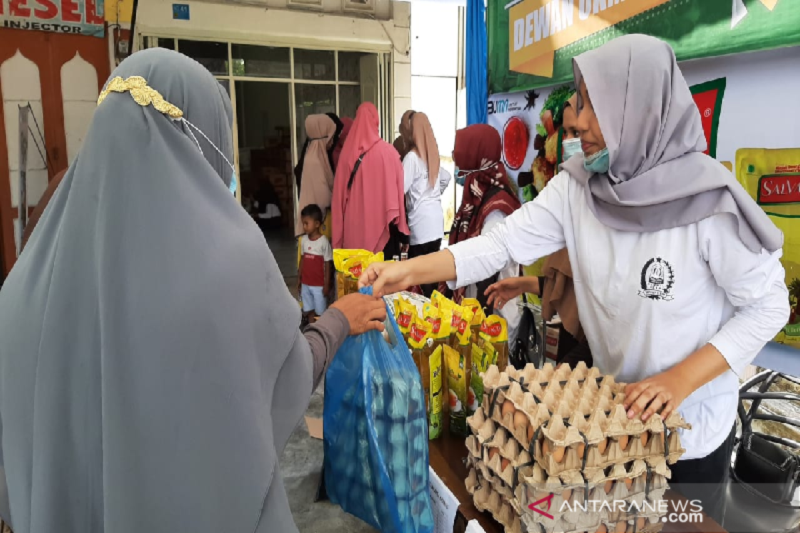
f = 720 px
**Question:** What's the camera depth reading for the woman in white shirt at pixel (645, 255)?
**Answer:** Roughly 136cm.

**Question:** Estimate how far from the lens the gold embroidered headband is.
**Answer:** Roughly 106cm.

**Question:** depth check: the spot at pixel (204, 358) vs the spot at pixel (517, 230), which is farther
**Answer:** The spot at pixel (517, 230).

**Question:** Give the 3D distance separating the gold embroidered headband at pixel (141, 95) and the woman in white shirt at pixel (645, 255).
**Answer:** Roughly 93cm.

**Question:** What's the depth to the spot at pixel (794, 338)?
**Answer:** Roughly 192cm.

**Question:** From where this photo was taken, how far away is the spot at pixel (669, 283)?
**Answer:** Roughly 133cm.

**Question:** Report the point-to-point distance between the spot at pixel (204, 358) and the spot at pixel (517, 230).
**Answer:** Roughly 82cm.

